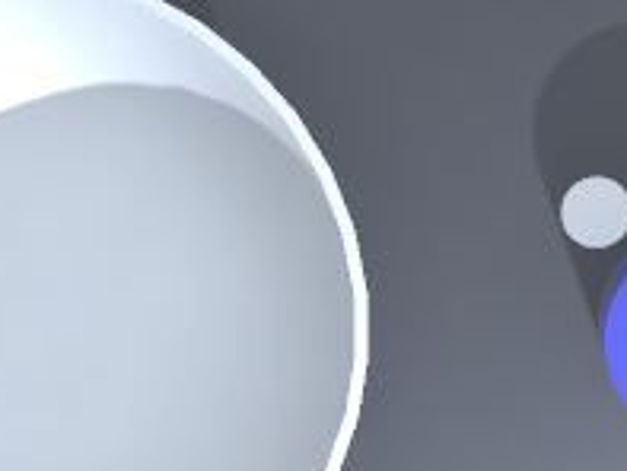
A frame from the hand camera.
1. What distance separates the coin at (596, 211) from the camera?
About 44.7 cm.
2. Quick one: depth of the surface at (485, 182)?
About 45.1 cm.
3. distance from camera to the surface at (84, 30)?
About 42.6 cm.
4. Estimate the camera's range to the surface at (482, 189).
About 45.1 cm.
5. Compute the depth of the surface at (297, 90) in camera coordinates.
About 45.2 cm.
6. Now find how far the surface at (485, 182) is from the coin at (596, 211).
About 3.0 cm.
